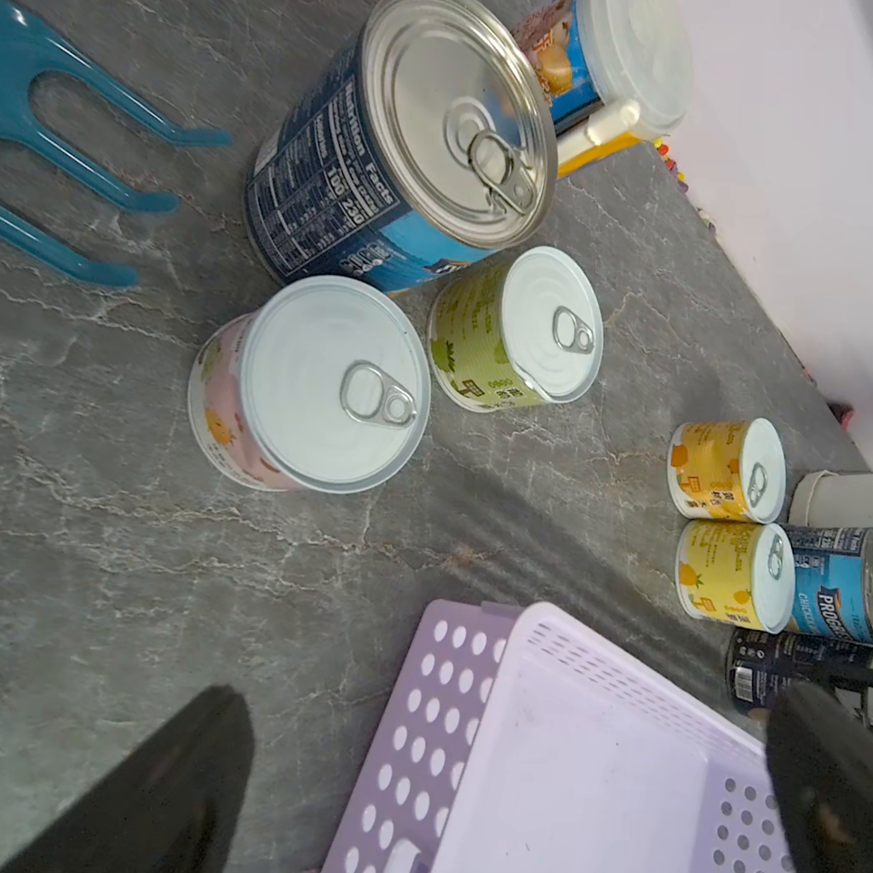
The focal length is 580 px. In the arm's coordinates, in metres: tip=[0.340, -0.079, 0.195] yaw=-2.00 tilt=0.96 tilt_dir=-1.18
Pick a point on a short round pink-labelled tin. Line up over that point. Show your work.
Short round pink-labelled tin: pixel (307, 392)
Spot straight below the gripper: (178, 590)
Gap right in the picture ~ 0.019 m
Gap up in the picture ~ 0.067 m
Picture right, in the arm's axes = (cos(yaw), sin(yaw)) = (cos(-2.00), sin(-2.00)) = (-0.416, -0.909)
Picture up, in the arm's axes = (-sin(yaw), cos(yaw)) = (0.909, -0.416)
Move = gap right * picture right + gap up * picture up = 0.019 * (-0.416, -0.909) + 0.067 * (0.909, -0.416) = (0.053, -0.045) m
Target = tip + move = (0.340, -0.079) + (0.053, -0.045) = (0.393, -0.124) m
Distance to move = sqrt(0.053**2 + (-0.045)**2) = 0.070 m
Lined up before the move (within 0.02 m)? 0.070 >= 0.02, so no
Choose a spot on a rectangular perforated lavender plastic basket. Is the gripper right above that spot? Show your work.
Rectangular perforated lavender plastic basket: pixel (552, 783)
Spot straight below the gripper: (178, 590)
Gap right in the picture ~ 0.212 m
Gap up in the picture ~ -0.125 m
Picture right, in the arm's axes = (cos(yaw), sin(yaw)) = (cos(-2.00), sin(-2.00)) = (-0.416, -0.909)
Picture up, in the arm's axes = (-sin(yaw), cos(yaw)) = (0.909, -0.416)
Move = gap right * picture right + gap up * picture up = 0.212 * (-0.416, -0.909) + (-0.125) * (0.909, -0.416) = (-0.202, -0.141) m
Target = tip + move = (0.340, -0.079) + (-0.202, -0.141) = (0.138, -0.220) m
Distance to move = sqrt((-0.202)**2 + (-0.141)**2) = 0.246 m
Lined up (within 0.02 m)? 0.246 >= 0.02, so no
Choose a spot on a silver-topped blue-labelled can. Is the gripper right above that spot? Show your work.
Silver-topped blue-labelled can: pixel (404, 172)
Spot straight below the gripper: (178, 590)
Gap right in the picture ~ 0.024 m
Gap up in the picture ~ 0.128 m
Picture right, in the arm's axes = (cos(yaw), sin(yaw)) = (cos(-2.00), sin(-2.00)) = (-0.416, -0.909)
Picture up, in the arm's axes = (-sin(yaw), cos(yaw)) = (0.909, -0.416)
Move = gap right * picture right + gap up * picture up = 0.024 * (-0.416, -0.909) + 0.128 * (0.909, -0.416) = (0.106, -0.075) m
Target = tip + move = (0.340, -0.079) + (0.106, -0.075) = (0.446, -0.154) m
Distance to move = sqrt(0.106**2 + (-0.075)**2) = 0.130 m
Lined up (within 0.02 m)? 0.130 >= 0.02, so no
